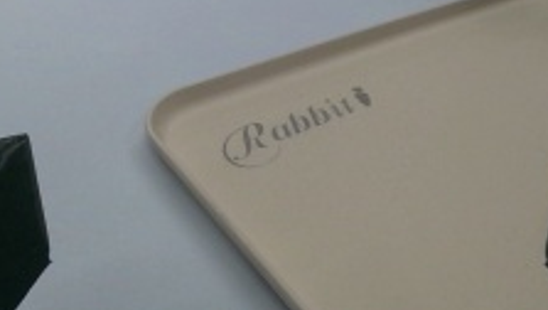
[INFO] range to the point at [487, 126] (m): 0.294
[INFO] est. distance the point at [55, 296] to the point at [487, 126] (m): 0.231
[INFO] the point at [433, 126]-the point at [55, 296] closer to camera: point at [55, 296]
[INFO] distant one of the point at [323, 77], the point at [62, 217]: point at [323, 77]
[INFO] closest between the point at [281, 185] and the point at [239, 57]: point at [281, 185]
